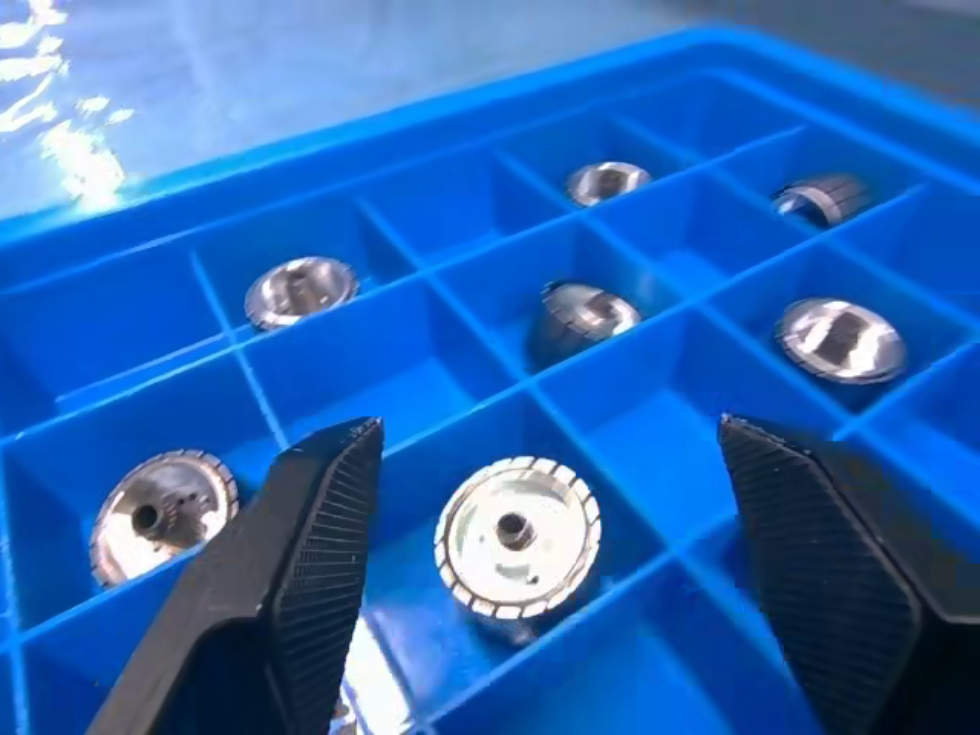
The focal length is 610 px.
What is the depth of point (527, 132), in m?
0.219
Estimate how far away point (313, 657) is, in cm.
6.8
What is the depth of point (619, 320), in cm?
18.8
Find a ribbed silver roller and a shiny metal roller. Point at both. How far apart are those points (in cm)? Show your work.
Ribbed silver roller: at (518, 532), depth ≈ 14.4 cm
Shiny metal roller: at (835, 337), depth ≈ 17.5 cm
Difference in the image plane ≈ 10.5 cm
Depth difference = 17.5 - 14.4 = 3.1 cm
Straight-line distance = √(difference in the image plane² + depth difference²) = √(10.5² + 3.1²) = 10.9 cm
